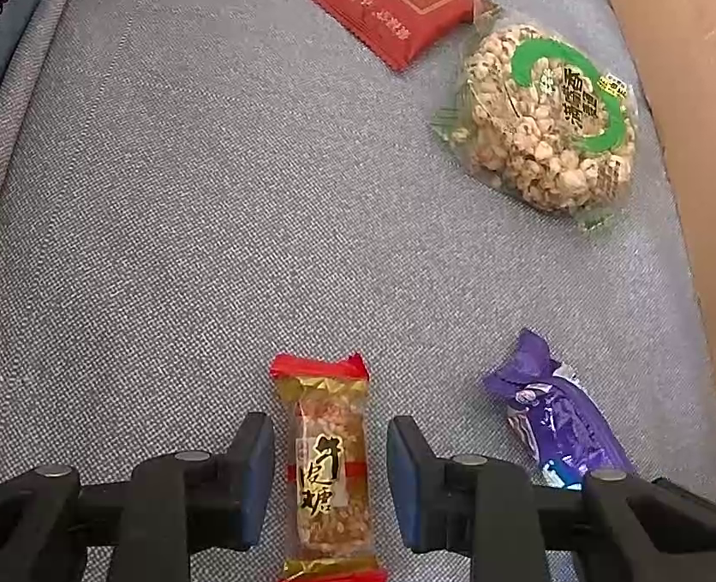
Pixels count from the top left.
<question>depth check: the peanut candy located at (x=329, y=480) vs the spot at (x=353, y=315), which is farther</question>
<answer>the spot at (x=353, y=315)</answer>
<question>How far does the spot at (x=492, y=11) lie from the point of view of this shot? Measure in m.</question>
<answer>about 0.269 metres</answer>
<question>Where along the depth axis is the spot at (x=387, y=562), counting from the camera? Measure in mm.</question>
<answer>about 167 millimetres</answer>
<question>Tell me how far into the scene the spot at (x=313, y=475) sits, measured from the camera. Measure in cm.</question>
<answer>about 14.9 centimetres</answer>
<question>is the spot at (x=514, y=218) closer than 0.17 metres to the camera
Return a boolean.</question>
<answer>false</answer>
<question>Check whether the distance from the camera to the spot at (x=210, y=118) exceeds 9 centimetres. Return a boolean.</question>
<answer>true</answer>
